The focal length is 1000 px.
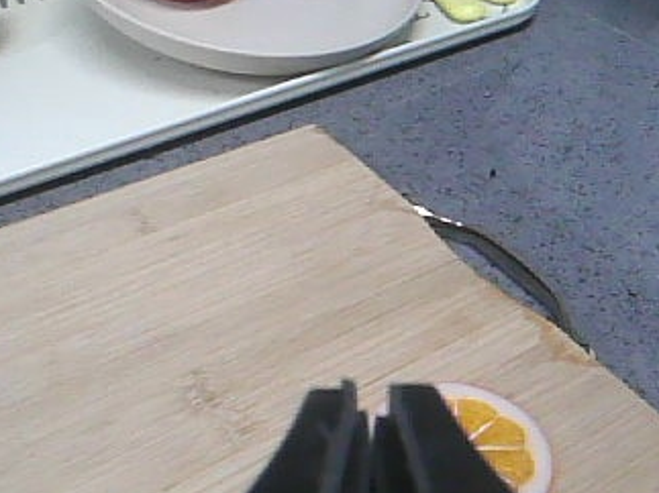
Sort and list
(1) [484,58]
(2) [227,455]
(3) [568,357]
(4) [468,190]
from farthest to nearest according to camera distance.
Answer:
(1) [484,58] > (4) [468,190] > (3) [568,357] > (2) [227,455]

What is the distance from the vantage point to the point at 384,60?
0.518 metres

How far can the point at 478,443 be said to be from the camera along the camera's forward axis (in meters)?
0.310

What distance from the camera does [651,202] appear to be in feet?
1.432

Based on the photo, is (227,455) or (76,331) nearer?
(227,455)

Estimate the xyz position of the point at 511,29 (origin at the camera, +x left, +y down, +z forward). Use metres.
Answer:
(-0.104, -0.124, 0.565)

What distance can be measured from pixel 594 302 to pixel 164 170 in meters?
0.200

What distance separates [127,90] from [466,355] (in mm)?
250

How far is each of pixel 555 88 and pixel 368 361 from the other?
235 millimetres

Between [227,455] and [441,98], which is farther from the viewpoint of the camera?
[441,98]

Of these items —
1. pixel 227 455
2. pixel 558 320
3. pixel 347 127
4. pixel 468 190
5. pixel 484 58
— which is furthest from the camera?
pixel 484 58

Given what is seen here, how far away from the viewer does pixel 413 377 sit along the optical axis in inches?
13.21

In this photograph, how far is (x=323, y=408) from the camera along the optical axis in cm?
11.6

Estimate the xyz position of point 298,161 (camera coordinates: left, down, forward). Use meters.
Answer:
(0.013, -0.037, 0.434)

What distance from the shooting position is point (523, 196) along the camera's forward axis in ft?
1.445

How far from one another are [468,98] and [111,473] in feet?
0.926

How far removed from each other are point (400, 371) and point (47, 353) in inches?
4.73

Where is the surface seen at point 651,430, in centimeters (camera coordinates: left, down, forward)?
(-10.2, 5.8, 31.6)

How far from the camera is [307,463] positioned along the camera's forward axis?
10.1 cm

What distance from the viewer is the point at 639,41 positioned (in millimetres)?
553

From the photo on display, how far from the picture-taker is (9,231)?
39.8cm

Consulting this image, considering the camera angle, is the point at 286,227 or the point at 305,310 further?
the point at 286,227

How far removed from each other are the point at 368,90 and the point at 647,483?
0.272m
